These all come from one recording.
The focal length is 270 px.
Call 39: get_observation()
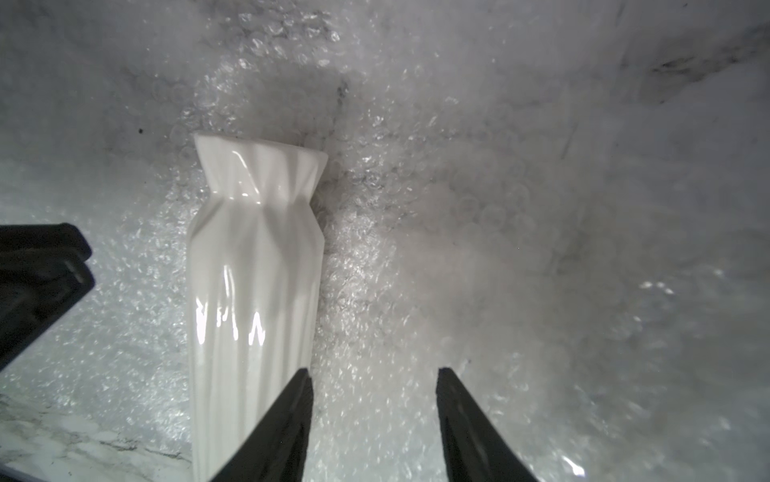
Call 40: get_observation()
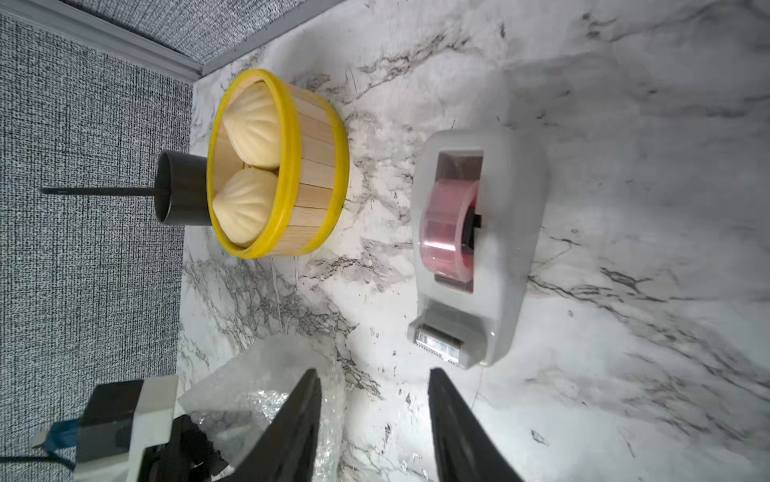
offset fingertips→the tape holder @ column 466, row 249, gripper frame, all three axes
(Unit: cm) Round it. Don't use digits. right by four centimetres, up by two centimetres, forward by five centimetres
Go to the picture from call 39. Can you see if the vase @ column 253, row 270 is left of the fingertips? yes
